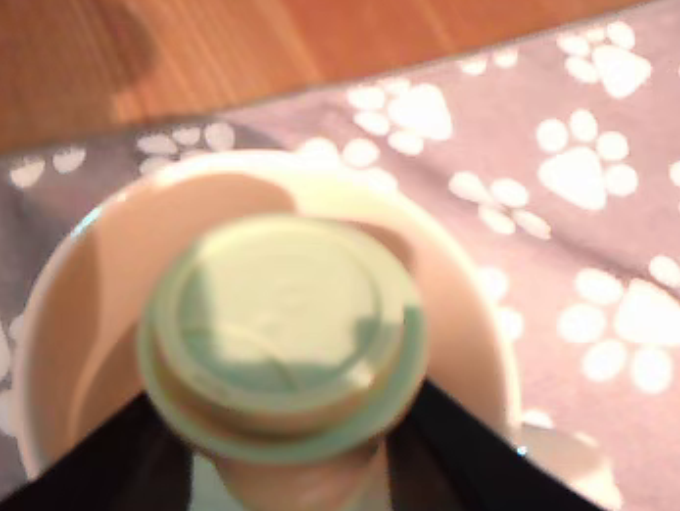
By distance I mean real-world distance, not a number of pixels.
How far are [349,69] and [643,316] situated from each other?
11.0 cm

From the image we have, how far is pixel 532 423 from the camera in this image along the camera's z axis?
0.769 ft

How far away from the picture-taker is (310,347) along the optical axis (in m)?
0.104

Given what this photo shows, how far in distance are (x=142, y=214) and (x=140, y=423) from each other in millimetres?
58

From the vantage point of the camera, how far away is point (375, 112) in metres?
0.267

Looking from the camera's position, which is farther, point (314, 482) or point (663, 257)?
point (663, 257)

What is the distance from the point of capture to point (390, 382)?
10.6 cm

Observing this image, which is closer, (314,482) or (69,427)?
(314,482)

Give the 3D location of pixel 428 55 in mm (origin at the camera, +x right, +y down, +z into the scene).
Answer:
(28, -64, 284)

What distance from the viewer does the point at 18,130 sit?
241 millimetres

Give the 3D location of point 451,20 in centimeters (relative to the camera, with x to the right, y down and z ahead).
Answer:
(3.7, -7.8, 29.4)

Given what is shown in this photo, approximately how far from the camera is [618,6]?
311mm

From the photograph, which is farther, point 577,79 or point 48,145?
point 577,79

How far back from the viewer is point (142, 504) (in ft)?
0.316

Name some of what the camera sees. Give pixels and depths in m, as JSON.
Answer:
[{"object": "pale cream coffee capsule", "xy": [281, 333], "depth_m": 0.104}, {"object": "coffee cup", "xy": [57, 306], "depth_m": 0.147}]

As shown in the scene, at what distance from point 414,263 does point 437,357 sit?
18mm

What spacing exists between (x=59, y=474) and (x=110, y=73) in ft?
0.602

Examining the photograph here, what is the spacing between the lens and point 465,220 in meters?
0.246
